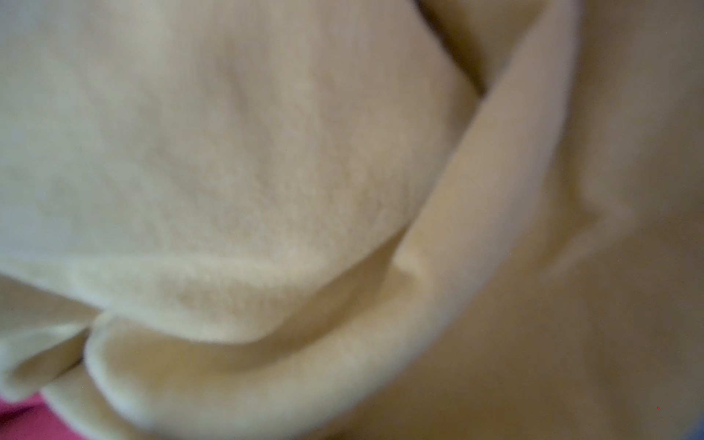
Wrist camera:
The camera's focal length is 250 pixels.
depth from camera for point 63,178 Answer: 5.2 cm.
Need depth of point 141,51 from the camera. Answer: 5.2 cm.
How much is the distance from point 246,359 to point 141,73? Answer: 6.2 cm.
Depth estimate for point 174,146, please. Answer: 5.1 cm.
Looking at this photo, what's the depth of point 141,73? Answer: 5.2 cm.
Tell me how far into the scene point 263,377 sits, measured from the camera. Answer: 5.2 cm.
